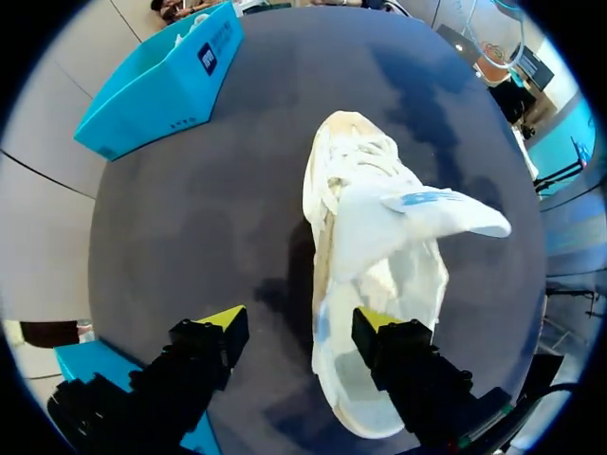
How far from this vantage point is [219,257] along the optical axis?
21.8cm

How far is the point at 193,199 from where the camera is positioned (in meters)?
0.237

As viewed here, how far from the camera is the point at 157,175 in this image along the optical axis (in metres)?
0.253

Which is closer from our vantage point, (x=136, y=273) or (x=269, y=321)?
(x=269, y=321)

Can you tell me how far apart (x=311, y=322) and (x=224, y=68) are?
45.3cm

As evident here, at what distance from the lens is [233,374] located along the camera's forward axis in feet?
0.621

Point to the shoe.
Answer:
[375,227]

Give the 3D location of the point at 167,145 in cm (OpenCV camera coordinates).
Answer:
(-23.0, -14.9, 26.4)

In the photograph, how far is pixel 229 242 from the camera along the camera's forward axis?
0.221 m

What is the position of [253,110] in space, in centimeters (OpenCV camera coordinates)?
(-7.2, -18.4, 25.6)

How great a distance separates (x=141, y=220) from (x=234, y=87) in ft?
0.900

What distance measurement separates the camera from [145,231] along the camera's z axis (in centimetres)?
23.7

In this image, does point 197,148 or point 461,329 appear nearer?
point 461,329

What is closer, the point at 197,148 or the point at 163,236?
the point at 163,236

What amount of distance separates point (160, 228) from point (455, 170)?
1.397 feet

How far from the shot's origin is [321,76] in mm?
260

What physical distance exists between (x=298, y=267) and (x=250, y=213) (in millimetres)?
82

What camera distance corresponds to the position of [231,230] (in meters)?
0.223
